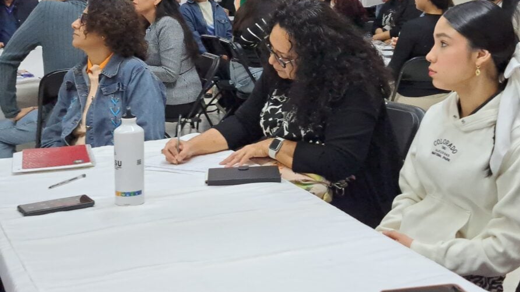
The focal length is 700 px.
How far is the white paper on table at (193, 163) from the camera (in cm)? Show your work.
Endpoints: (145, 161), (225, 158)
True span ≈ 26.9 cm
Apparent span = √((225 − 145)² + (161 − 158)²) = 80 px
Distance = focal length × true span ÷ apparent span = 700 × 26.9 ÷ 80 = 235.4 cm
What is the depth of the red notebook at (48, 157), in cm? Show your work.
Endpoints: (13, 162), (92, 155)
True span ≈ 26.6 cm
Apparent span = √((92 − 13)² + (162 − 155)²) = 79 px
Distance = focal length × true span ÷ apparent span = 700 × 26.6 ÷ 79 = 235.7 cm
